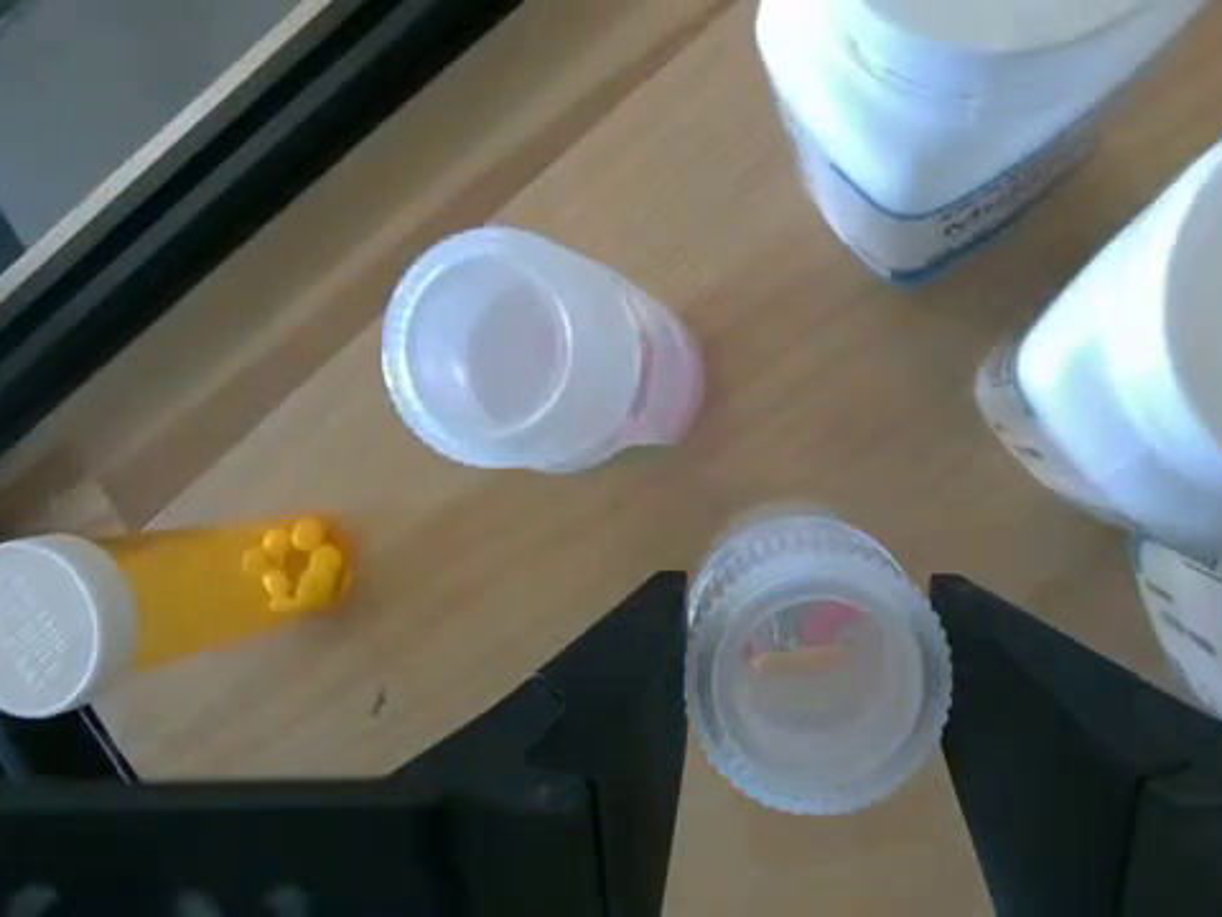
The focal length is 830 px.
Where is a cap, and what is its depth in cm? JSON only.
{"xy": [47, 620], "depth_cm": 12.2}
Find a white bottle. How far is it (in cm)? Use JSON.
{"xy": [940, 92], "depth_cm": 8.4}
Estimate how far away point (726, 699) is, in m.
0.097
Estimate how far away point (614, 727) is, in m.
0.067
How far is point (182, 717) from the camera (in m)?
0.196
